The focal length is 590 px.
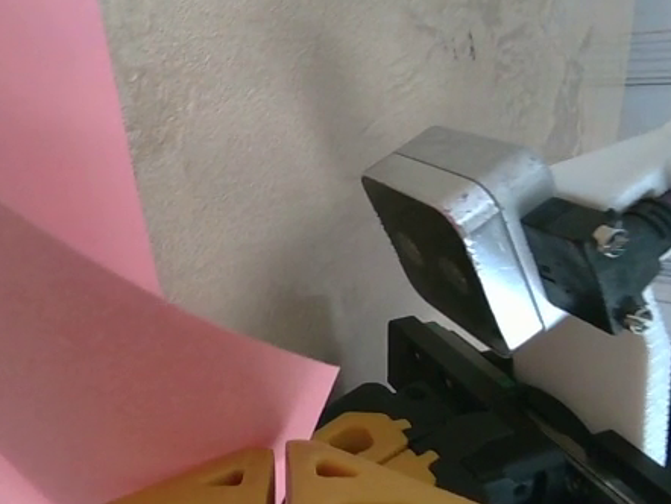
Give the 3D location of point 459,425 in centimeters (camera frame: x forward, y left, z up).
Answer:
(14.3, -2.9, -4.1)

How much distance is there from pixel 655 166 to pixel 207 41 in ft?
0.300

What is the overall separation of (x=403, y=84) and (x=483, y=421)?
0.363 ft

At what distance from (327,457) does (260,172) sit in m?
0.079

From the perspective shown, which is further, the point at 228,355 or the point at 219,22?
the point at 219,22

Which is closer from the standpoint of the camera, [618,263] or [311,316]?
[618,263]

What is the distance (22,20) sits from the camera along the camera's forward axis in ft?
0.290

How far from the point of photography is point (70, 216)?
0.330 ft

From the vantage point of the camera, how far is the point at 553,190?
0.118 metres

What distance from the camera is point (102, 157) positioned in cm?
10.5

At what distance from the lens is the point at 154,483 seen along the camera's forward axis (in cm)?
7.5

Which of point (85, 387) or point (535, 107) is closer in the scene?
point (85, 387)

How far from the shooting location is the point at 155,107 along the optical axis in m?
0.113

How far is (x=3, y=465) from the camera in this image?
0.096 meters

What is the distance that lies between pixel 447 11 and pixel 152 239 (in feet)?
0.504

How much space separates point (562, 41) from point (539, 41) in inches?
1.92

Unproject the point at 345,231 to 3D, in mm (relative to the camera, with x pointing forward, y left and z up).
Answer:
(182, -2, 6)

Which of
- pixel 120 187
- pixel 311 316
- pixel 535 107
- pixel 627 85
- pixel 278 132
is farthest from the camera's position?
pixel 627 85

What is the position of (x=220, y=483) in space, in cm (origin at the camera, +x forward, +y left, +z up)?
(7.7, 1.5, -3.1)

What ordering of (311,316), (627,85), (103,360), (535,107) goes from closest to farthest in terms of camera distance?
(103,360), (311,316), (535,107), (627,85)

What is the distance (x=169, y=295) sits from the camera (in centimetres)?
12.4

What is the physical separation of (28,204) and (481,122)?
0.212 metres

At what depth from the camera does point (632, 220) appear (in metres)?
0.114
